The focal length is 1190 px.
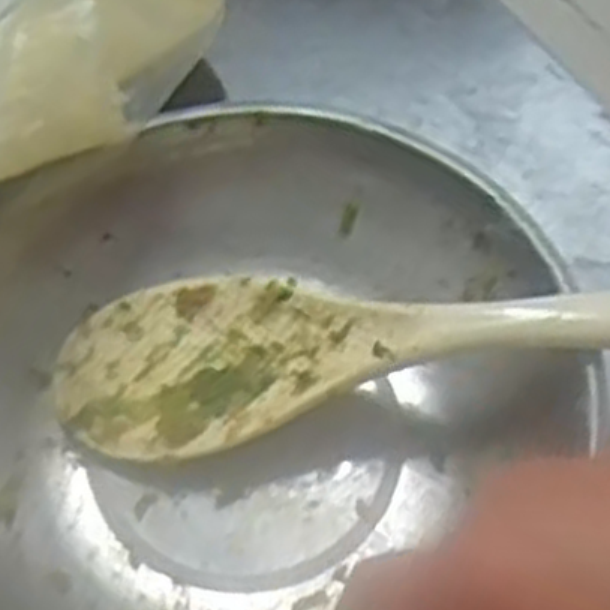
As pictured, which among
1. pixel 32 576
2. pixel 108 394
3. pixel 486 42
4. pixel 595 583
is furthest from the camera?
pixel 486 42

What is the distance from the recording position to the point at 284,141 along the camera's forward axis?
0.497 metres

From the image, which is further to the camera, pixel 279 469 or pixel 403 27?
pixel 403 27

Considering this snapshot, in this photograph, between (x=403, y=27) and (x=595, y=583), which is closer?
(x=595, y=583)

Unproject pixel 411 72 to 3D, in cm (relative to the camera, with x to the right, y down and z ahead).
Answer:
(5.1, -11.1, 57.3)

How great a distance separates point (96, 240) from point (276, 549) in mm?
153

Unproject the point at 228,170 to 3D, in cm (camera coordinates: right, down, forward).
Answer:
(-3.2, -5.6, 50.0)

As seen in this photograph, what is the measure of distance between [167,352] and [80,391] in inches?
1.51

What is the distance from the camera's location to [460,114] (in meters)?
0.560

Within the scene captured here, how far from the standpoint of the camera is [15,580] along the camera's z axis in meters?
0.426

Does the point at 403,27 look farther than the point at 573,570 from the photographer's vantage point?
Yes

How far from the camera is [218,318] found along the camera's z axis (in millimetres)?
482

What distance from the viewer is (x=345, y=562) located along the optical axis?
44.8 centimetres

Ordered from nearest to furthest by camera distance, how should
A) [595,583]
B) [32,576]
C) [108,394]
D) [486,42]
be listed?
[595,583], [32,576], [108,394], [486,42]

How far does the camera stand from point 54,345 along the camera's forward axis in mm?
492

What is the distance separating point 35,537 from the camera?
449mm

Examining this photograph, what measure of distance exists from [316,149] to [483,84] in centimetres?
11.3

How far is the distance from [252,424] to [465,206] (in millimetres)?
126

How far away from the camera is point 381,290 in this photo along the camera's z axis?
0.505 metres

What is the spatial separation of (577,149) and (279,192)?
14.5 cm

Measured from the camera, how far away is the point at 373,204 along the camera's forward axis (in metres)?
0.501

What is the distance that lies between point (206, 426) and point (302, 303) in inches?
2.42

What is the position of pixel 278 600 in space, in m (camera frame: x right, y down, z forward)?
(-0.010, 0.111, 0.443)
